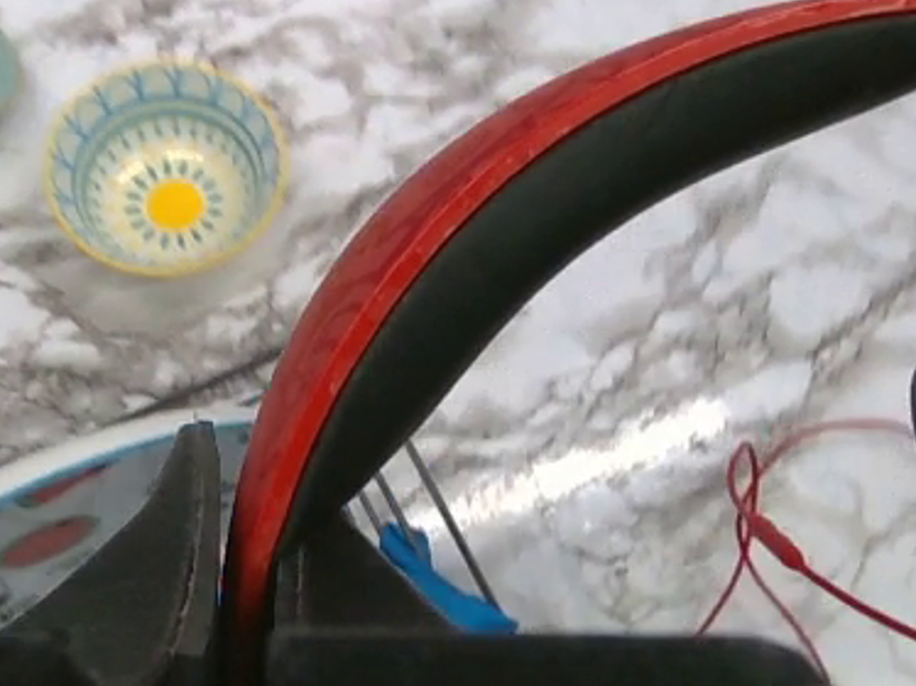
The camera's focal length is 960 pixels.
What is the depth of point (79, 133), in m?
0.501
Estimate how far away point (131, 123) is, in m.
0.522
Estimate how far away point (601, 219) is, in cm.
10.0
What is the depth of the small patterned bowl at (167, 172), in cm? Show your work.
Actual size ≈ 12.2 cm
Opposite edges: (47, 169), (287, 169)
Size in pixels = 287 - 47 = 240 px
Depth = focal length · actual size / size in pixels = 960 · 12.2 / 240 = 48.8 cm
